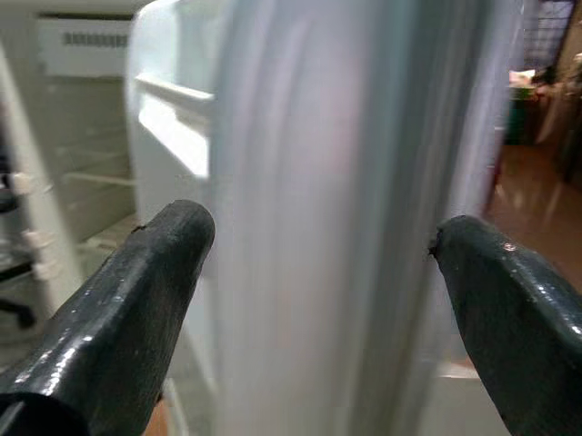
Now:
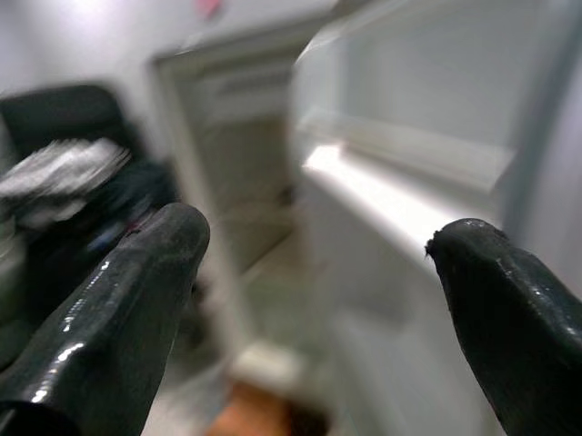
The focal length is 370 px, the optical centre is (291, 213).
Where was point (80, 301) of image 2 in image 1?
on the gripper
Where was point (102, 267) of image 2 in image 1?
on the gripper
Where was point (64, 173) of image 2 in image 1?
out of view
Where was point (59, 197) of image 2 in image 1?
out of view
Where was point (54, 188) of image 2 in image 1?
out of view
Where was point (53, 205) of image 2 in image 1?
out of view
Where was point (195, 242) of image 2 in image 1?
on the gripper
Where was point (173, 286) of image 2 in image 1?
on the gripper
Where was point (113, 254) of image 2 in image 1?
on the gripper
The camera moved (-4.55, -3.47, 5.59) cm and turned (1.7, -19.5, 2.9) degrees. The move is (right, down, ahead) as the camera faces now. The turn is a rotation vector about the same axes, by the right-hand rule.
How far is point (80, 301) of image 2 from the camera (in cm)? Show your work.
Same point in image 1: it moves with the camera, so can't triangulate
Depth ~ 6.1 cm
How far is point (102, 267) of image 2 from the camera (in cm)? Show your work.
Same point in image 1: it moves with the camera, so can't triangulate
Depth ~ 6.9 cm
